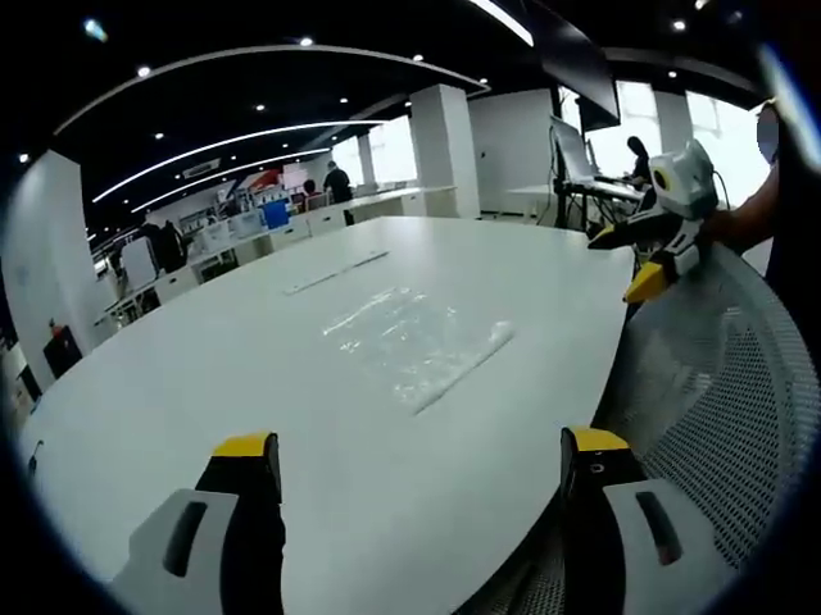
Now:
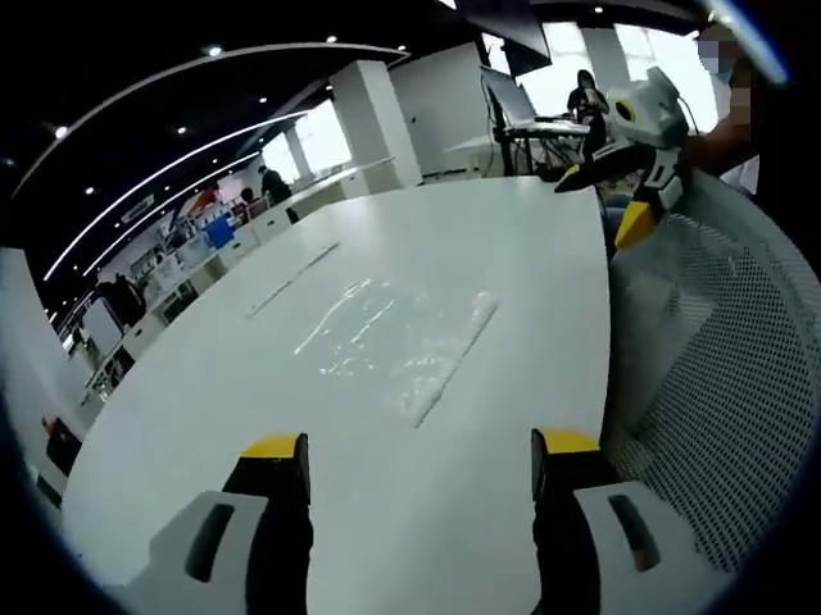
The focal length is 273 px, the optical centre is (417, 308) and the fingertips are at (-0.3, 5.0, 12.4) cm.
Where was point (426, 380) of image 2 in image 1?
[433, 380]
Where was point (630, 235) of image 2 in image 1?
[640, 290]
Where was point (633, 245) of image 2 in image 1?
[643, 300]
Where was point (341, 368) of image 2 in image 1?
[358, 357]
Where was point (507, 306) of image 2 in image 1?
[522, 338]
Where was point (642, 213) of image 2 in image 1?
[654, 273]
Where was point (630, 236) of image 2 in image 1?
[640, 291]
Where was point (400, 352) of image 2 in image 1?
[417, 354]
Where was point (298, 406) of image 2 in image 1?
[309, 383]
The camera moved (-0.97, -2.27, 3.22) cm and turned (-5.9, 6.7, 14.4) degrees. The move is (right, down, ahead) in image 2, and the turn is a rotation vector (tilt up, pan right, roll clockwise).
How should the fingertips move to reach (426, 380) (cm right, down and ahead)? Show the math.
In image 1: (433, 380)
Lens distortion: small
Corrected for the turn = (433, 380) rotated by (5.9, -6.7, -14.4) degrees = (415, 349)
Parallax in y = 349 − 380 = -31 px
Pixels from centre = 349 − 308 = 41 px
Depth = (focal length × move down − pixels from centre × move ahead) / parallax = (273 × (-2.27) − 41 × 3.22) / (-31) = (-619.71 − 132.02) / (-31) = -751.73 / (-31) = 24.2 cm
Right of the camera ≈ 0.8 cm
Down from the camera ≈ 6.6 cm
Offset = (right, down, depth) − fingertips = (0.8, 6.6, 24.2) − (-0.3, 5.0, 12.4) = (1.1, 1.6, 11.8) cm
Would closing now pinch that exact spot? no
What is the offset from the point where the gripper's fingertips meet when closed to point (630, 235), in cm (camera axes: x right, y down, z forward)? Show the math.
In image 1: (640, 290)
Lens distortion: significant, but it mostly cancels in the depth
Corrected for the turn = (640, 290) rotated by (5.9, -6.7, -14.4) degrees = (582, 216)
Parallax in x = 582 − 630 = -48 px
Pixels from centre = 582 − 417 = 165 px
Depth = (focal length × move right − pixels from centre × move ahead) / parallax = (273 × (-0.97) − 165 × 3.22) / (-48) = (-264.81 − 531.3) / (-48) = -796.11 / (-48) = 16.6 cm
Right of the camera ≈ 17.4 cm
Down from the camera ≈ -6.0 cm
Offset = (right, down, depth) − fingertips = (17.4, -6.0, 16.6) − (-0.3, 5.0, 12.4) = (17.7, -11.0, 4.2) cm
Would closing now pinch that exact spot? no
